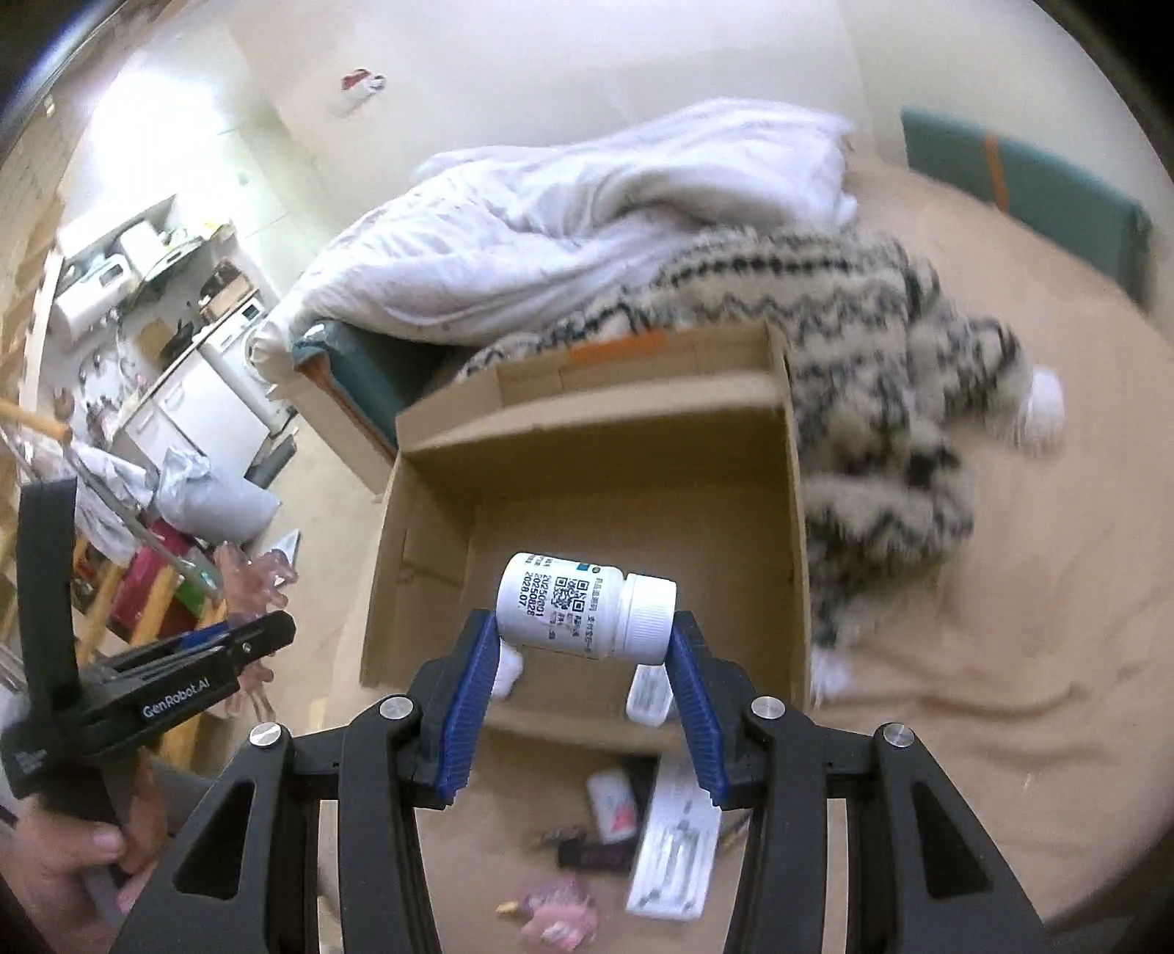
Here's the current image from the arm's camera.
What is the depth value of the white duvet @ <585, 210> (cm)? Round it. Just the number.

63

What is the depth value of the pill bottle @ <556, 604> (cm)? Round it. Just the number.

11

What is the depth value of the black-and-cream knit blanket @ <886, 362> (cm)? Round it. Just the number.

30

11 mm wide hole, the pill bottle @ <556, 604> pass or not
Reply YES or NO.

NO

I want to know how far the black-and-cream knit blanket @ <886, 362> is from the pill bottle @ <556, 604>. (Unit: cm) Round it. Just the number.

35

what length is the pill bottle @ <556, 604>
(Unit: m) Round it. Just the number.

0.05

